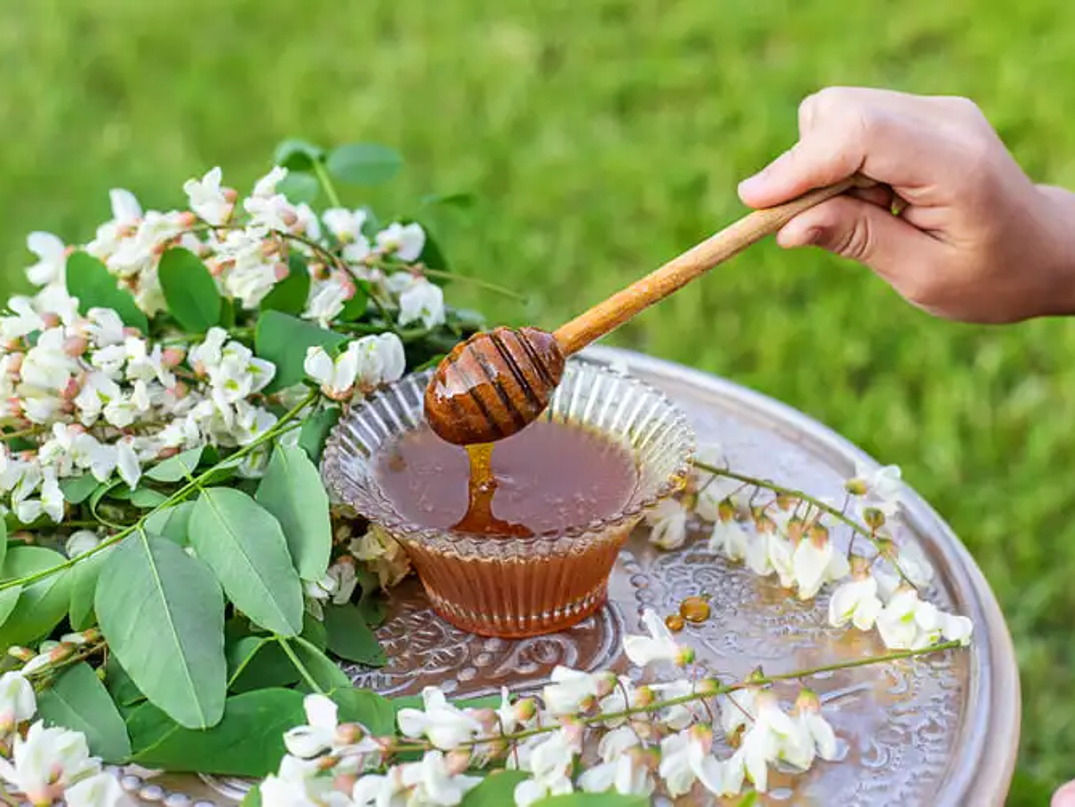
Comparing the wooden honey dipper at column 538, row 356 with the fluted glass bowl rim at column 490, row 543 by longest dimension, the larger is the wooden honey dipper.
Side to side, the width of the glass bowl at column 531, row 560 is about 10.0cm.
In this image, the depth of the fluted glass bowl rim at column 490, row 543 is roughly 60.9cm.
